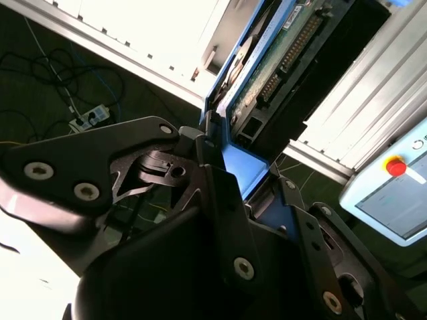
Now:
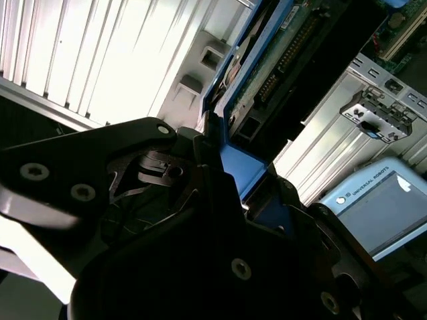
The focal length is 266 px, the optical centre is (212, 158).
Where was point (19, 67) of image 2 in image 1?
out of view
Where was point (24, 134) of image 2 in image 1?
[35, 113]
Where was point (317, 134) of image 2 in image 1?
[394, 65]
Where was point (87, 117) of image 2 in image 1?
[127, 45]
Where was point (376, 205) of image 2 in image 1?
out of view
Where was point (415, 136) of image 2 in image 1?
out of view
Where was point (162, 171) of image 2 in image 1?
moved
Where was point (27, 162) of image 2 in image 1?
on the gripper
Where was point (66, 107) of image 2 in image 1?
[104, 33]
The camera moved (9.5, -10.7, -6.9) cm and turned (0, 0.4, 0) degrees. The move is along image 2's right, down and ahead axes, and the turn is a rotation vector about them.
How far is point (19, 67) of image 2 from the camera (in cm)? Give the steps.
Same point in image 1: out of view, so can't triangulate
Depth ≈ 45.5 cm
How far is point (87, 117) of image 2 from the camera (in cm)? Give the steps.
Same point in image 1: (127, 45)
Lens distortion: small
Without the rotation = (127, 45) rotated by (0, -0.4, 0) degrees = (125, 45)
Disparity in y = 45 - 117 = -72 px
Pixels from centre = 45 - 158 = -113 px
Depth = (focal length × move down - pixels from centre × move ahead) / disparity = (266 × (-10.7) - (-113) × (-6.9)) / (-72) = (-2846.2 - 779.7) / (-72) = -3625.9 / (-72) = 50.4 cm
